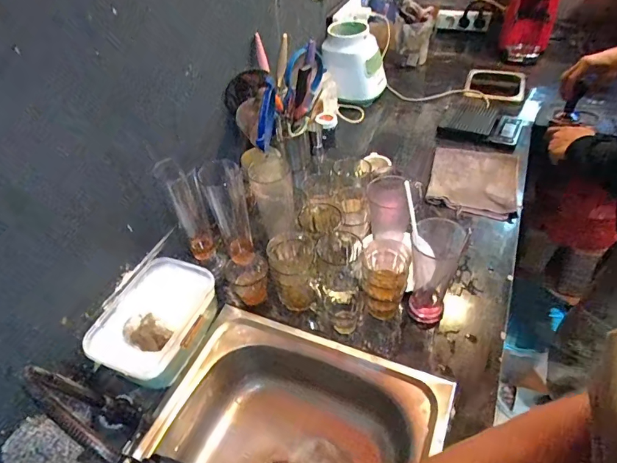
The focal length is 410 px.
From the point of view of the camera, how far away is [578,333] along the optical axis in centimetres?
102.0

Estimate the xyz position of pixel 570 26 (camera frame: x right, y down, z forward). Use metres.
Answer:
(0.913, -0.715, 1.428)

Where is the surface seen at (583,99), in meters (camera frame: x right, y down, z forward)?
(0.680, -0.326, 1.012)

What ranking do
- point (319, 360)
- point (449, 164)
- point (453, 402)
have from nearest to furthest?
point (453, 402) → point (319, 360) → point (449, 164)

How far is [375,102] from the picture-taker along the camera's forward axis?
121.7 centimetres

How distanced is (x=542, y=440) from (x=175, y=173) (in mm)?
617

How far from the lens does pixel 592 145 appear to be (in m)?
0.87

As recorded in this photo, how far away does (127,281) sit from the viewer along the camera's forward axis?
70.1cm

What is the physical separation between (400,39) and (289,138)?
0.64 m

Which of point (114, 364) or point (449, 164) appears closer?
point (114, 364)

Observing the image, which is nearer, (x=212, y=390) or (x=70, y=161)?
(x=70, y=161)

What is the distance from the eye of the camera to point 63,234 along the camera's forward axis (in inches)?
23.10

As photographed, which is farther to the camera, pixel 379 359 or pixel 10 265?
pixel 379 359

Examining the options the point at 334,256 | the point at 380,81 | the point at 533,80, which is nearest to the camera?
the point at 334,256

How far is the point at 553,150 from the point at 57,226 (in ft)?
3.29

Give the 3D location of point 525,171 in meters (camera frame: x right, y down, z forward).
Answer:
(0.499, -0.138, 0.941)

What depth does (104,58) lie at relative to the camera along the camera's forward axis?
1.886 feet

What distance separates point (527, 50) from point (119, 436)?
4.892 feet

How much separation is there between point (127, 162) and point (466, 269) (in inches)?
24.20

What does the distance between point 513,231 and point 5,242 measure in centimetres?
84.9

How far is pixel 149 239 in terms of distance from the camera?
0.73 meters

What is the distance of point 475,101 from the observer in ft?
3.86

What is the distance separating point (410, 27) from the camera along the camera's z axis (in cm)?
127.0
